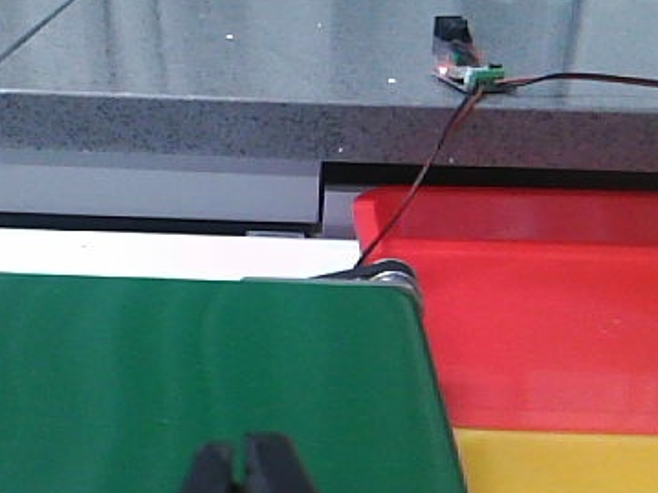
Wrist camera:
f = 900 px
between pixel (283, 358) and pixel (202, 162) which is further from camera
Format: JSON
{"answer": "pixel (202, 162)"}
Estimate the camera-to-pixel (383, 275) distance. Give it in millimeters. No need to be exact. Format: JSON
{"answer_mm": 406}
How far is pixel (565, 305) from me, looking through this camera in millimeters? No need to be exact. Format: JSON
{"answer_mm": 539}
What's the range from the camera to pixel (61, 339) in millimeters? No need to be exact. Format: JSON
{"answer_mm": 341}
